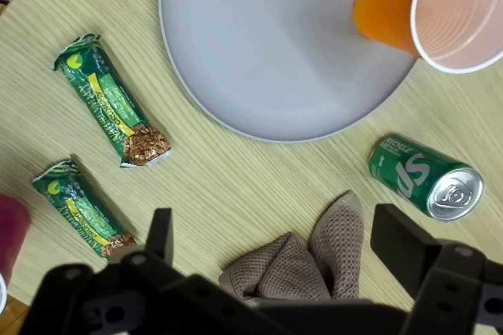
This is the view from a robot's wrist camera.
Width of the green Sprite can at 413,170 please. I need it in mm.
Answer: About 56 mm
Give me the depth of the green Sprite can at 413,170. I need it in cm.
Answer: About 34.8 cm
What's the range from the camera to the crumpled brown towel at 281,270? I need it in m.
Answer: About 0.427 m
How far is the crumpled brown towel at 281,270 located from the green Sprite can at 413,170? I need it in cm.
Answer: About 17.5 cm
